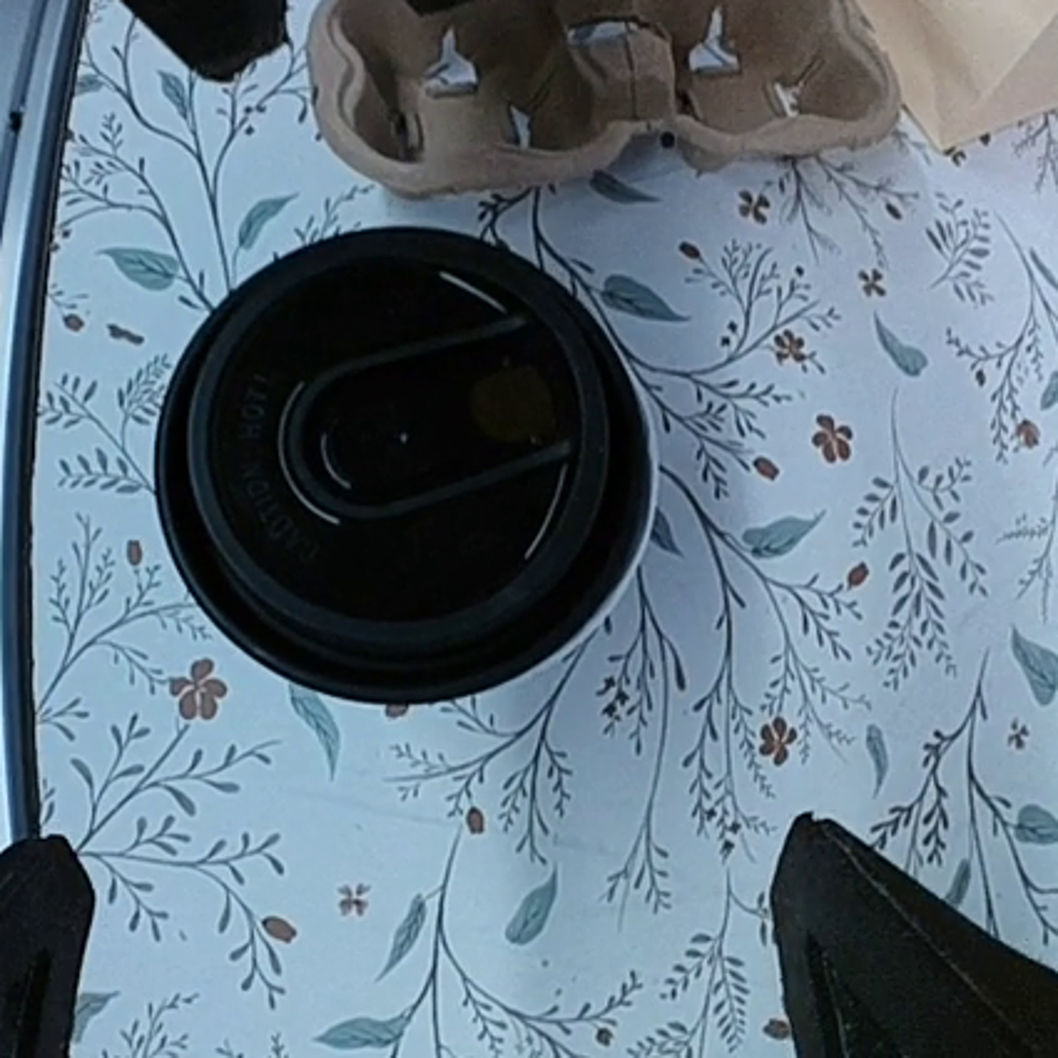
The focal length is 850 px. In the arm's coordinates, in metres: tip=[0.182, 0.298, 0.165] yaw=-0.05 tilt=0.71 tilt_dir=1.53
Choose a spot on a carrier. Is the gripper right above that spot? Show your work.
Carrier: pixel (598, 51)
Spot straight below the gripper: (426, 769)
Offset right in the image ~ 0.064 m
Offset up in the image ~ 0.228 m
Image right, in the arm's axes = (cos(yaw), sin(yaw)) = (cos(-0.05), sin(-0.05)) = (0.999, -0.050)
Image up, in the arm's axes = (-sin(yaw), cos(yaw)) = (0.050, 0.999)
Move = offset right * image right + offset up * image up = 0.064 * (0.999, -0.050) + 0.228 * (0.050, 0.999) = (0.075, 0.225) m
New position = tip + move = (0.182, 0.298) + (0.075, 0.225) = (0.257, 0.523) m
Distance to move = sqrt(0.075**2 + 0.225**2) = 0.237 m
Lined up (within 0.02 m)? 0.237 >= 0.02, so no
